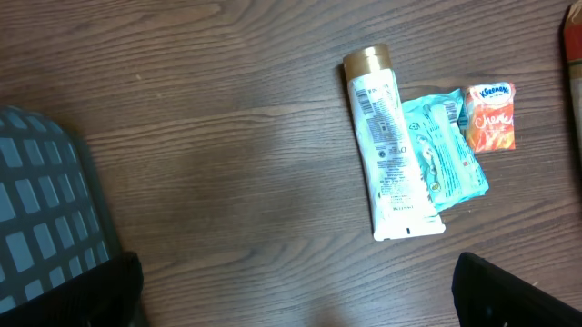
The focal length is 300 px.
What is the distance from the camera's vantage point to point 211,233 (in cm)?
34.9

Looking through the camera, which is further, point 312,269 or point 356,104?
point 312,269

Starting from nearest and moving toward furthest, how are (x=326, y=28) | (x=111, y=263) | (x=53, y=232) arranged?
(x=111, y=263) → (x=53, y=232) → (x=326, y=28)

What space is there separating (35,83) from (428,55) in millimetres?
449

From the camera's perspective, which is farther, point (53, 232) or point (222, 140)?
point (222, 140)

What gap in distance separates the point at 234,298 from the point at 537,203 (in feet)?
1.268

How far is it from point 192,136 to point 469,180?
1.025 ft

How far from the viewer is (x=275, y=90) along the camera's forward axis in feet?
1.107

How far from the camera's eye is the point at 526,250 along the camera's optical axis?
360 millimetres

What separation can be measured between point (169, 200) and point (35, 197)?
0.137 m

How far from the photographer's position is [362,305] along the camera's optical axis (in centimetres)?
36.0

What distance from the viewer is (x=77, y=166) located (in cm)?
29.3

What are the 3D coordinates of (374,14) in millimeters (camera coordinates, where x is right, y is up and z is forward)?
(93, 171, 334)

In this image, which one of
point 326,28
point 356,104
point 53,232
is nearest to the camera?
point 53,232

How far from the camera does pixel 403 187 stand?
0.311 m

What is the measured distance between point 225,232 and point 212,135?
0.114 meters

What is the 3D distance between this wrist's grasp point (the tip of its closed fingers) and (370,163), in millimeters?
246

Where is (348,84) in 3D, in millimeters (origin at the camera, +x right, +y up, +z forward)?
(60, 86, 315)

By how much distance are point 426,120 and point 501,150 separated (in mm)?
111

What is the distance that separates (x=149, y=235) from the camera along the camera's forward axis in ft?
1.138

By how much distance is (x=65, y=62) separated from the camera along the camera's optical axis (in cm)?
32.9

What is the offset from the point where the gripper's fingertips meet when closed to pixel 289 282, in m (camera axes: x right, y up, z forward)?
(-0.002, -0.108, 0.260)

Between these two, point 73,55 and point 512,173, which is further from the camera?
point 512,173

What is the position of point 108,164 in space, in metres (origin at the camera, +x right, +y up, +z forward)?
(-0.212, 0.000, 0.339)

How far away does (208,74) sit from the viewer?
1.096 ft

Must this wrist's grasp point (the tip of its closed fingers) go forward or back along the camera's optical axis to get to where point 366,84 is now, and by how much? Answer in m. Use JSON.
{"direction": "forward", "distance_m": 0.202}

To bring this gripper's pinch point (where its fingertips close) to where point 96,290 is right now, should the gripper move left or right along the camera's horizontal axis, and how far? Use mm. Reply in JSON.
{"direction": "left", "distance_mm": 48}
